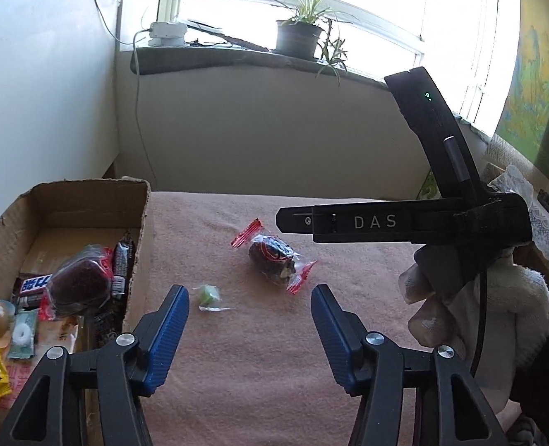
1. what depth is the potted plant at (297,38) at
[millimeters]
~585 mm.
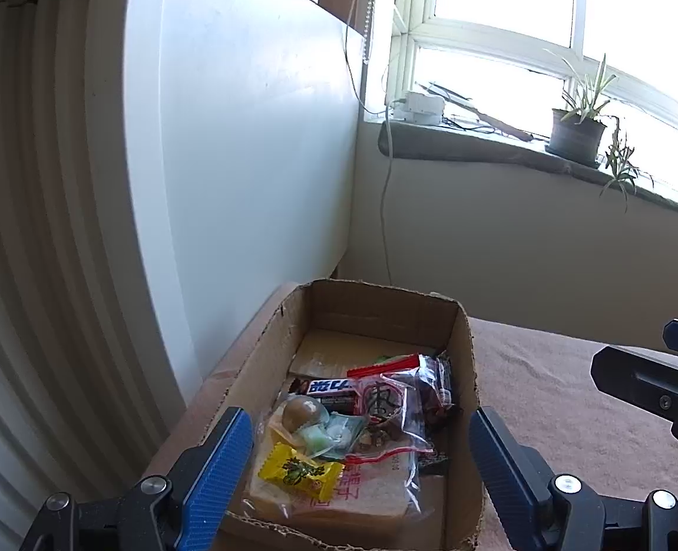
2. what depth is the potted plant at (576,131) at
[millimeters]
~653 mm.
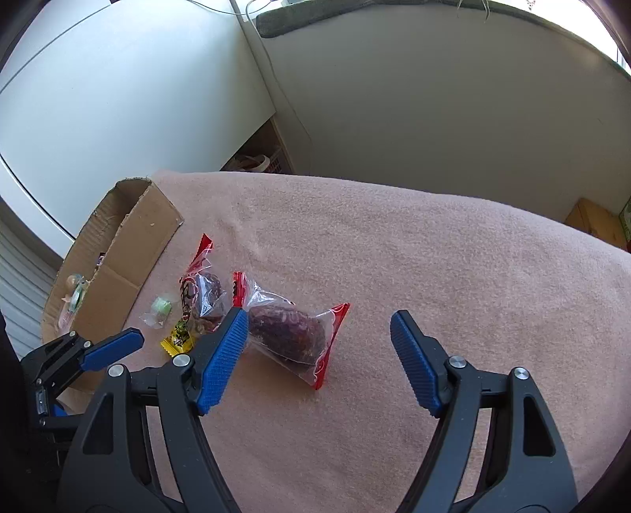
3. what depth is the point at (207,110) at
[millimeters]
~458 mm.
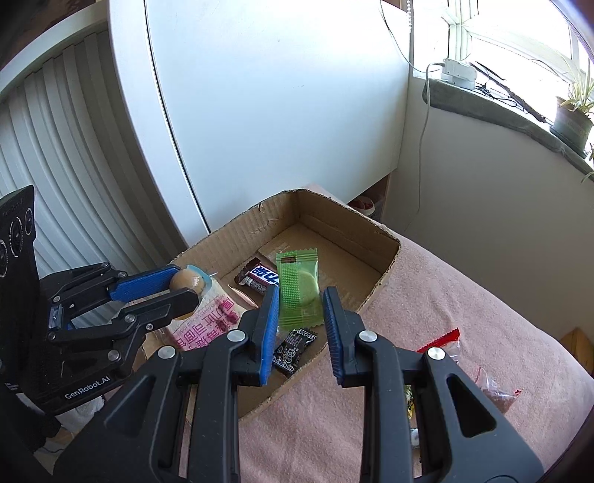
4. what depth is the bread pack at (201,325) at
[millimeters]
~192 mm.
